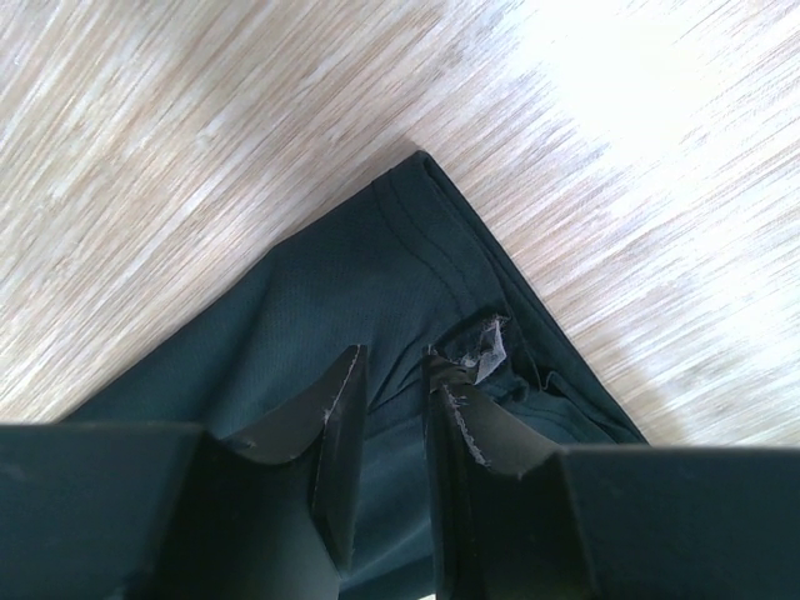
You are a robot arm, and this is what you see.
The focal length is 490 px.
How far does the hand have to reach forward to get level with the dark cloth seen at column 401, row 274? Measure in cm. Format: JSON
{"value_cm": 3.8}
